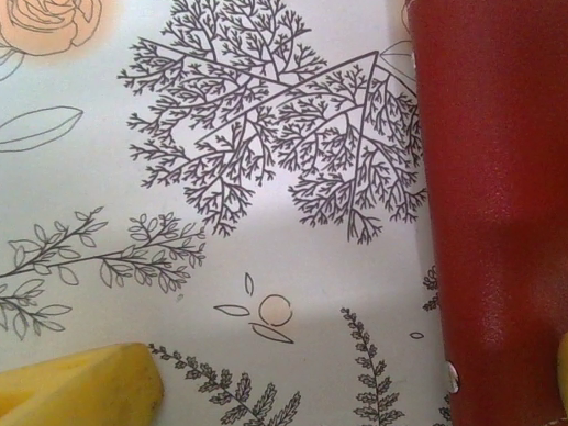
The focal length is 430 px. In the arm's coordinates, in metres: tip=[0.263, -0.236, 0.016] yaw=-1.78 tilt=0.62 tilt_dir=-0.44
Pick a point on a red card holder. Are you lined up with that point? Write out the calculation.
Red card holder: pixel (552, 62)
Going straight down, the gripper lands at: (344, 351)
Offset right in the picture ~ 0.043 m
Offset up in the picture ~ 0.063 m
Picture right, in the arm's axes = (cos(yaw), sin(yaw)) = (cos(-1.78), sin(-1.78)) = (-0.208, -0.978)
Picture up, in the arm's axes = (-sin(yaw), cos(yaw)) = (0.978, -0.208)
Move = offset right * picture right + offset up * picture up = 0.043 * (-0.208, -0.978) + 0.063 * (0.978, -0.208) = (0.053, -0.055) m
Target = tip + move = (0.263, -0.236) + (0.053, -0.055) = (0.316, -0.291) m
Length of the move = sqrt(0.053**2 + (-0.055)**2) = 0.076 m
Lined up (within 0.02 m)? 0.076 >= 0.02, so no
